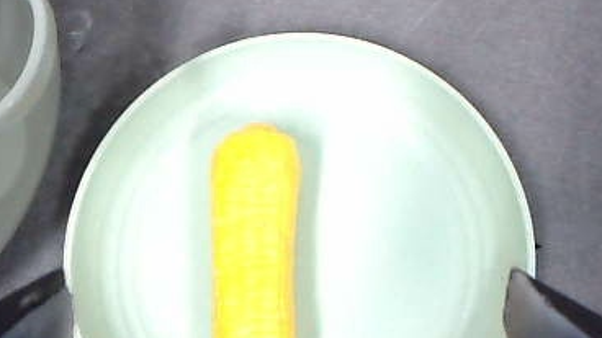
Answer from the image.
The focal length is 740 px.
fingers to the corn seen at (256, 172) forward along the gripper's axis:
0.17 m
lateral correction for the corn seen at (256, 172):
left
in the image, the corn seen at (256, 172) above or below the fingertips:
above
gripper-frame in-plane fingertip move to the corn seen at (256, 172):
left by 0.01 m; down by 0.05 m
